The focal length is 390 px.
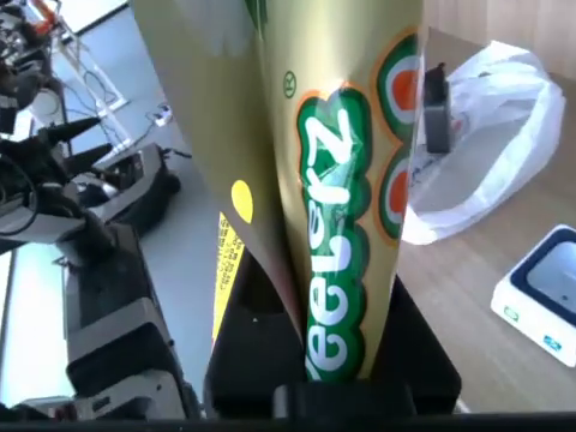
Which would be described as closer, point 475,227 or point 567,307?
point 567,307

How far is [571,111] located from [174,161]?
76.42 inches

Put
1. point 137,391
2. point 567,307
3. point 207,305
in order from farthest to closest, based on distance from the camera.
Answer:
point 207,305
point 137,391
point 567,307

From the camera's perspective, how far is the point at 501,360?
450 millimetres

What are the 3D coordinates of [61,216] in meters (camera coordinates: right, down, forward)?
(-0.370, 0.001, 0.618)

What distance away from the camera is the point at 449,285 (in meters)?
0.534

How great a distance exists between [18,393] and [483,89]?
198.7 centimetres

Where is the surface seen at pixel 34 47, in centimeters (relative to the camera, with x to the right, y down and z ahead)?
(-94.8, -63.1, 139.8)

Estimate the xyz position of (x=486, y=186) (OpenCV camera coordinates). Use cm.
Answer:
(26.1, -3.9, 52.7)

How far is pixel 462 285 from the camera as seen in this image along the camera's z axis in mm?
528

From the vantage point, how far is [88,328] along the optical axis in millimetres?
648

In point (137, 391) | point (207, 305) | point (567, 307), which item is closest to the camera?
point (567, 307)

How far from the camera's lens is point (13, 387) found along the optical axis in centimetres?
162.8

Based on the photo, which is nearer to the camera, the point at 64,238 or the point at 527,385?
the point at 527,385

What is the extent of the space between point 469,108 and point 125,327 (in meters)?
0.654

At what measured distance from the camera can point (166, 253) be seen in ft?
5.802

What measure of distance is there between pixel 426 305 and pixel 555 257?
15.6 centimetres

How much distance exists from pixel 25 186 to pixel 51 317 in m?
1.572

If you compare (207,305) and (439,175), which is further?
(207,305)

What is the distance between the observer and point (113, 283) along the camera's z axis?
690 millimetres

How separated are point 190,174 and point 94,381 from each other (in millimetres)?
1589

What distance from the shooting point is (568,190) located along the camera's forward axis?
1.881 ft

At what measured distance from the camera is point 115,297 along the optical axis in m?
0.665
